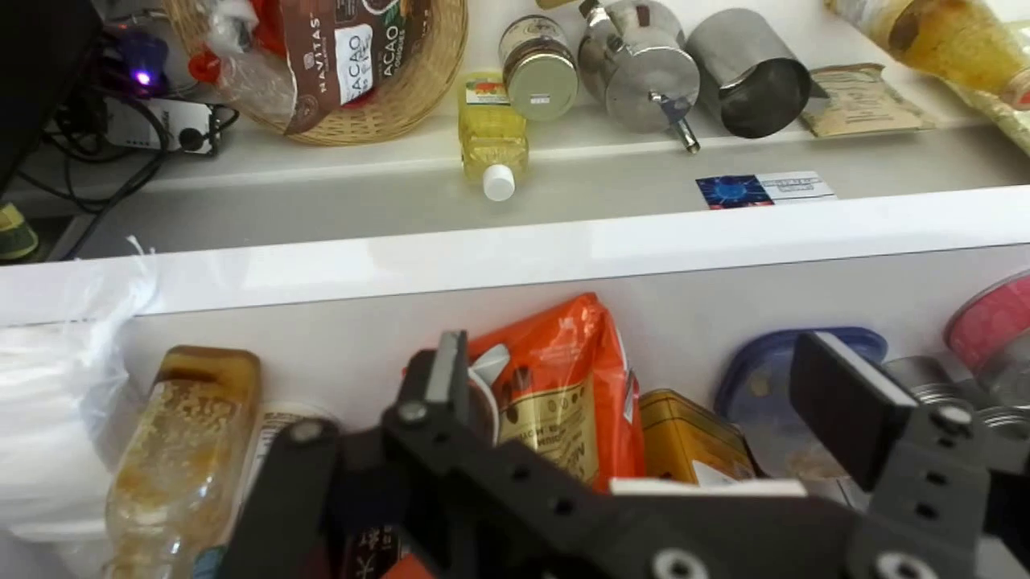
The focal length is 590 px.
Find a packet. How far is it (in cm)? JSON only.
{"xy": [556, 363], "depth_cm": 23.5}
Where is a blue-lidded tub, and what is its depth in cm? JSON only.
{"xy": [756, 394], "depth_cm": 28.9}
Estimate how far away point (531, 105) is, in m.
0.61
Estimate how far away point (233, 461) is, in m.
0.25
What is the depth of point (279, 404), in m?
0.30
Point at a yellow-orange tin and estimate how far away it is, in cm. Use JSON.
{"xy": [693, 438], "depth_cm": 29.5}
